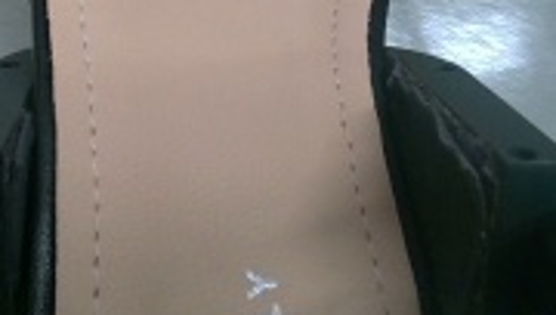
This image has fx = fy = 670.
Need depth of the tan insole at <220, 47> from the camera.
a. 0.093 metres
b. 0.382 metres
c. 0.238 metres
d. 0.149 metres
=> a
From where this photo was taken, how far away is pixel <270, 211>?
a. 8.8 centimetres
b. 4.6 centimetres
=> a
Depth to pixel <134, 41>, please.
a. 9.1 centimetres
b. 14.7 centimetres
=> a
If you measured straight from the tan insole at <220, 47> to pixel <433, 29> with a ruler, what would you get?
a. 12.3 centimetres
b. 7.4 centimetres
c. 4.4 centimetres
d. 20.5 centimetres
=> a
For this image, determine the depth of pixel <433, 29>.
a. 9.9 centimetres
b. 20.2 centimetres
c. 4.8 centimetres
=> b
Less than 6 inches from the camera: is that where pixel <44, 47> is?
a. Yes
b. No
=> a
